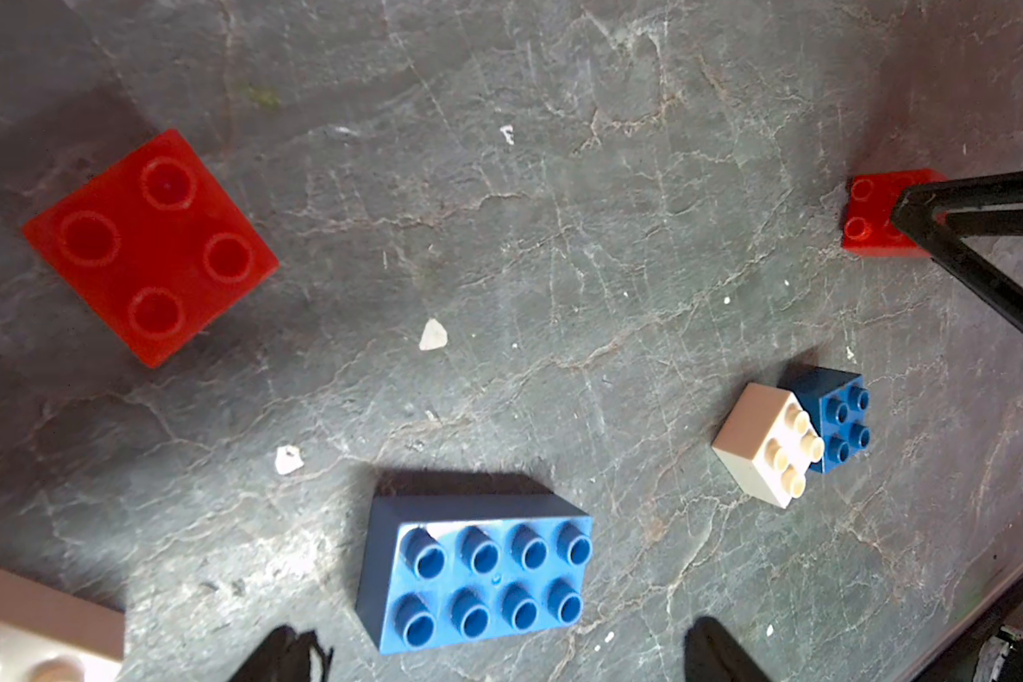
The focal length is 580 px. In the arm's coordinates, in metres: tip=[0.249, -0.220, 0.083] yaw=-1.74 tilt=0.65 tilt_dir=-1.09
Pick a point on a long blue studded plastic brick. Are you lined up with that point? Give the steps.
Long blue studded plastic brick: pixel (475, 567)
Going straight down, the gripper lands at: (355, 499)
Gap right in the picture ≈ 0.025 m
Gap up in the picture ≈ -0.015 m
Picture right, in the arm's axes = (cos(yaw), sin(yaw)) = (cos(-1.74), sin(-1.74)) = (-0.168, -0.986)
Picture up, in the arm's axes = (-sin(yaw), cos(yaw)) = (0.986, -0.168)
Move = gap right × picture right + gap up × picture up = 0.025 × (-0.168, -0.986) + (-0.015) × (0.986, -0.168) = (-0.019, -0.022) m
New position = tip + move = (0.249, -0.220) + (-0.019, -0.022) = (0.230, -0.242) m
Distance to move = √((-0.019)² + (-0.022)²) = 0.029 m
Lined up (within 0.02 m)? 0.029 ≥ 0.02, so no
